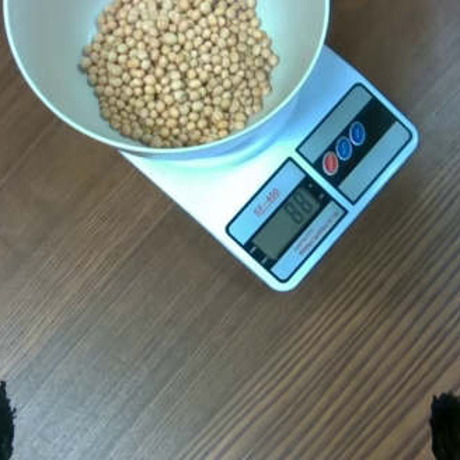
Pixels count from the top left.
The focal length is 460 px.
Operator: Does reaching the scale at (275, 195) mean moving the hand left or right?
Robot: I'm going with right.
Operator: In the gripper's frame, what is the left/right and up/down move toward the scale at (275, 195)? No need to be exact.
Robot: The gripper should go 3 cm right and 3 cm down.
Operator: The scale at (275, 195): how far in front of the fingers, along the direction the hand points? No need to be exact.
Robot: 22 cm forward.
